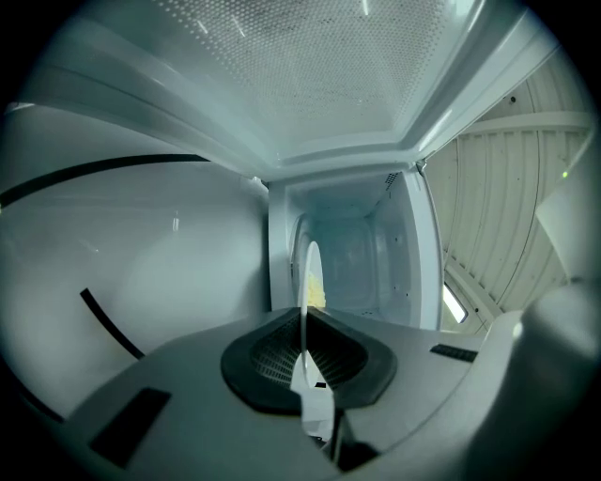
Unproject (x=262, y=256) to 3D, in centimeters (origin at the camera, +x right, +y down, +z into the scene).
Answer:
(-6.0, 2.6, 21.1)

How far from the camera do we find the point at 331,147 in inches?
5.31

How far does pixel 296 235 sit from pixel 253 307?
122 mm

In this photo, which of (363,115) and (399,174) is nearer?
(363,115)

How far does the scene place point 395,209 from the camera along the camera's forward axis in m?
0.210

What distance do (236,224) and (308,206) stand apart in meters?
0.165

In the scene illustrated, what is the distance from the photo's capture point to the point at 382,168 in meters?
0.164

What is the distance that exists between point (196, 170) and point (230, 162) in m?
0.035

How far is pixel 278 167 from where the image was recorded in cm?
15.7

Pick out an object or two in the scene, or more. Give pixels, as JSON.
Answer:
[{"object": "plate", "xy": [307, 277]}]

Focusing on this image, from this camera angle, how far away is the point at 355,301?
373 millimetres

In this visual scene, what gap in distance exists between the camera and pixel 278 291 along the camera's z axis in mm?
188

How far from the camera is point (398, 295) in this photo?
24.8 centimetres

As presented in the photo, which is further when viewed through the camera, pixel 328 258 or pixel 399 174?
pixel 328 258

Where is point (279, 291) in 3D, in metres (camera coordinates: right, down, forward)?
(-0.031, 0.072, 0.188)

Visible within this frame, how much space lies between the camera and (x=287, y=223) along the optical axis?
202mm

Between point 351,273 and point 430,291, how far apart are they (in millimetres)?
256

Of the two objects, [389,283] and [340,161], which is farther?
[389,283]
